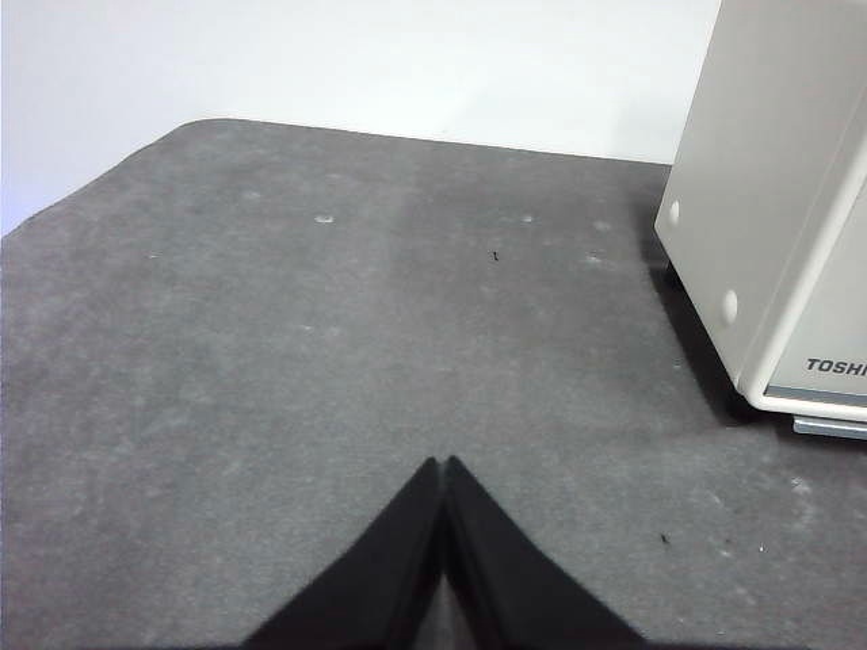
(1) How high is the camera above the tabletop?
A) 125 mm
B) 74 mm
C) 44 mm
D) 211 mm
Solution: D
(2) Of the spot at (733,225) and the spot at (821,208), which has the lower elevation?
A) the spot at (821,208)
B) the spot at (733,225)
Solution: B
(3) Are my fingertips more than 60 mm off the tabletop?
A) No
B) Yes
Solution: B
